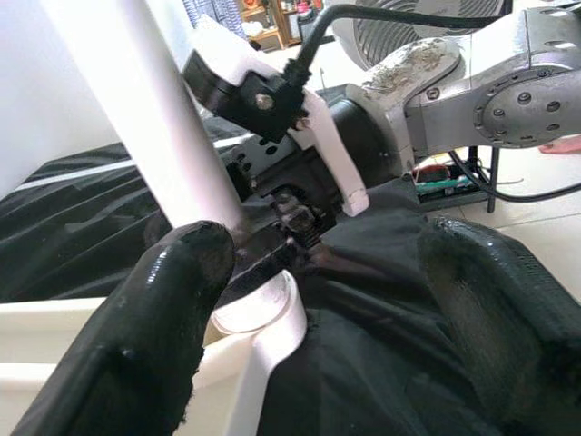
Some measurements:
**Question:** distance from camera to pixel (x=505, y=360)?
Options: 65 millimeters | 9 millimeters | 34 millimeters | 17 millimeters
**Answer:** 65 millimeters

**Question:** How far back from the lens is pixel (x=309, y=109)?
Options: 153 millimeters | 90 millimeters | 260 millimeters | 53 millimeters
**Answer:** 153 millimeters

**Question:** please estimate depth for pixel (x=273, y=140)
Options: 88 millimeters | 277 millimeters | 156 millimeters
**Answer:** 156 millimeters

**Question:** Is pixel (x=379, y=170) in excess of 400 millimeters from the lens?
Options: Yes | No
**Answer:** No

